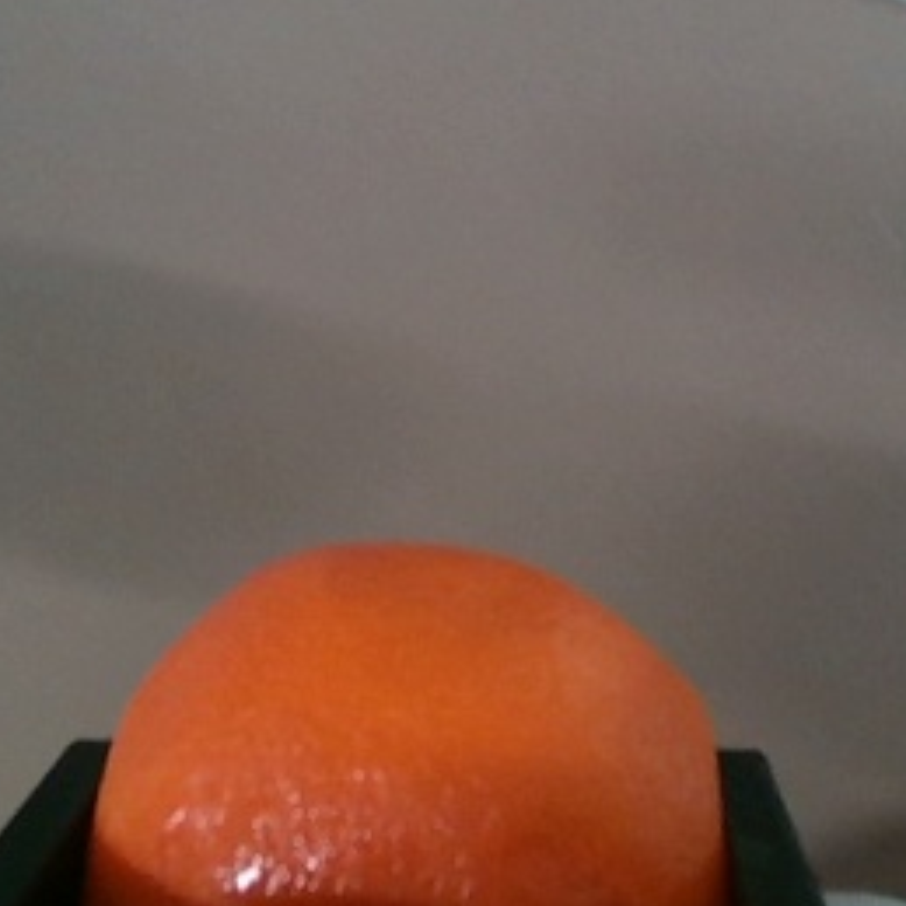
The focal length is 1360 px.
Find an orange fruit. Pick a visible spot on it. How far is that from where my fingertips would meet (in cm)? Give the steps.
Where the fingertips would meet: pixel (415, 853), depth ≈ 16.4 cm
Orange fruit: pixel (407, 886), depth ≈ 11.7 cm
Forward = object depth - fingertip depth = 11.7 - 16.4 = -4.7 cm
Right of the fingertips ≈ 0.2 cm
Down from the fingertips ≈ -1.5 cm
Straight-line distance = √(forward² + right² + down²) = √((-4.7)² + 0.2² + (-1.5)²) = 4.9 cm
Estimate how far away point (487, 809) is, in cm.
12.0
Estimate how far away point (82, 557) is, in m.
0.31
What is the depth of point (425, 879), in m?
0.12
